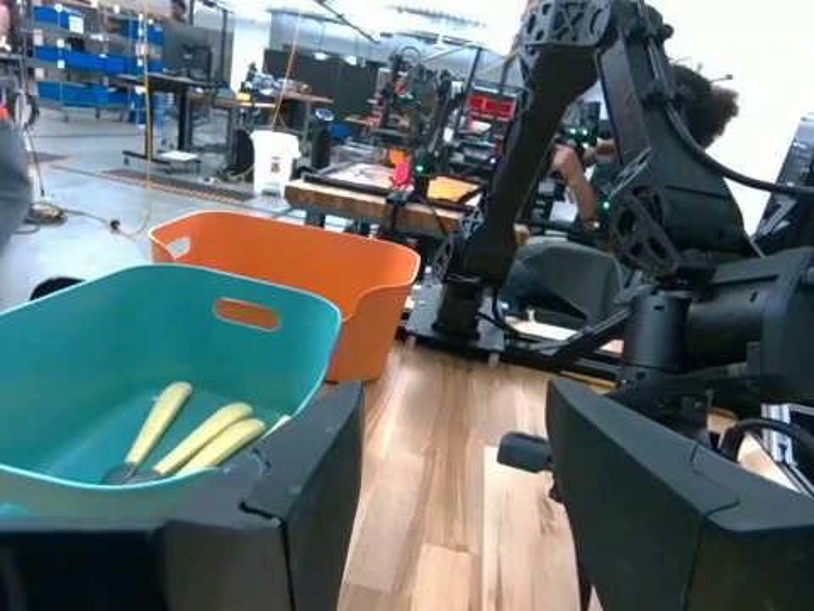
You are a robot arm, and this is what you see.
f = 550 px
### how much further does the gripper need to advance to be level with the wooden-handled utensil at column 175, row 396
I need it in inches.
12.6 inches

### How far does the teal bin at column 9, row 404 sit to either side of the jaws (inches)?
10.5 inches left

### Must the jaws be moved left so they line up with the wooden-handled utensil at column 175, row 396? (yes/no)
yes

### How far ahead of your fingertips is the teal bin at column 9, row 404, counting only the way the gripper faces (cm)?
20.9 centimeters

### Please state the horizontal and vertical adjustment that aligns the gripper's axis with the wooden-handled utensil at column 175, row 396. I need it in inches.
8.4 inches left; 6.9 inches down

